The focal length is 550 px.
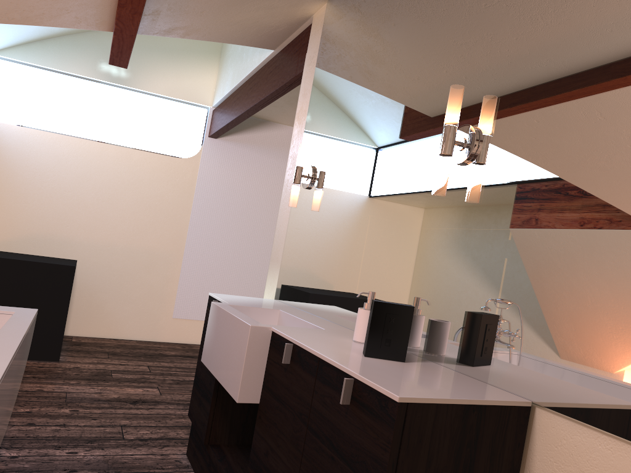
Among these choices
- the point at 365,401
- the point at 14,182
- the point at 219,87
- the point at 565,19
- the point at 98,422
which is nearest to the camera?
the point at 365,401

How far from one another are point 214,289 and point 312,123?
10.9 feet

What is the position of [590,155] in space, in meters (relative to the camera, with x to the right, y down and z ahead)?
(0.62, -0.23, 1.23)

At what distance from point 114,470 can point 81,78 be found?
161 inches

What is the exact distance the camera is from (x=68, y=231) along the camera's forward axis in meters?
5.29

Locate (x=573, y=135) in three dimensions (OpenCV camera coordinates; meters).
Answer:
(0.61, -0.29, 1.29)

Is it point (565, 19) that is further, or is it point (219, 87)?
point (219, 87)

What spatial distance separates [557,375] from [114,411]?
112 inches

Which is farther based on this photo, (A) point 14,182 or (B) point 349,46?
(A) point 14,182

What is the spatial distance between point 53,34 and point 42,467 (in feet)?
13.8

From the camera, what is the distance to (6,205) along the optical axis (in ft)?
16.6

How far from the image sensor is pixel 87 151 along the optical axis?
532cm

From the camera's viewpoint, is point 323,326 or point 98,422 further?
point 98,422

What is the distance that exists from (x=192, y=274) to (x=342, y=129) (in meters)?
3.63

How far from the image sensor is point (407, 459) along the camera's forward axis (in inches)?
45.6

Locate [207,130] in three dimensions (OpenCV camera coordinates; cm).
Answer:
(-114, -135, 577)

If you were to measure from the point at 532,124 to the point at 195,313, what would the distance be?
4.87m

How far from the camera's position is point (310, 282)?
257 centimetres

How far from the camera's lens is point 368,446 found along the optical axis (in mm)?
1217

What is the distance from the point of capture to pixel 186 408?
362 cm

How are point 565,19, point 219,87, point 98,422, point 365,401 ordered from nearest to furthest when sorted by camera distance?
1. point 365,401
2. point 565,19
3. point 98,422
4. point 219,87

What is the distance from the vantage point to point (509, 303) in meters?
1.38

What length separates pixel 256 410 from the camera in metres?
2.56
